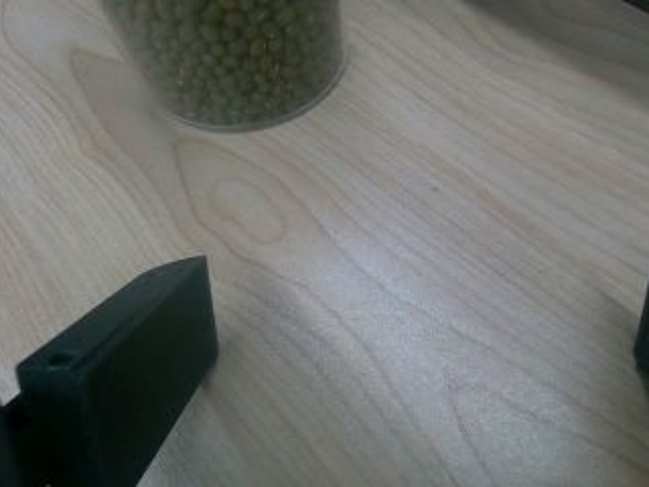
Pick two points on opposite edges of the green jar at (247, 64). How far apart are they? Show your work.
Actual size ≈ 5.2 cm
Endpoints: (136, 64), (343, 64)
Size in pixels = 343 - 136 = 207 px
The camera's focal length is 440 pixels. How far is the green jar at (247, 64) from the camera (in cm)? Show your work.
Distance = focal length · actual size / size in pixels = 440 · 5.2 / 207 = 11.1 cm
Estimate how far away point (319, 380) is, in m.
0.089
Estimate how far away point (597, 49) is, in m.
0.130
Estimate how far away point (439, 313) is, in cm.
9.4
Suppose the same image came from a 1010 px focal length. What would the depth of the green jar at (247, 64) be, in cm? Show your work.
Distance = focal length · actual size / size in pixels = 1010 · 5.2 / 207 = 25.4 cm
